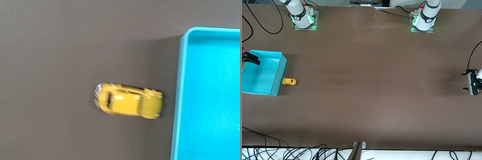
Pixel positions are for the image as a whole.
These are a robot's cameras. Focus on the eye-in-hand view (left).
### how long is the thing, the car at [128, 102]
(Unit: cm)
Somewhere around 11.1 cm.

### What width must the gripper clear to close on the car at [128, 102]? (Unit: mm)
Around 47 mm, I'd say.

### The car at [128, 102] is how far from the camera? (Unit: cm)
Close to 51.1 cm.

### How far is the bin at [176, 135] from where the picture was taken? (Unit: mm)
474 mm.

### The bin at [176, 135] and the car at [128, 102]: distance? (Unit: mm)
They're about 94 mm apart.

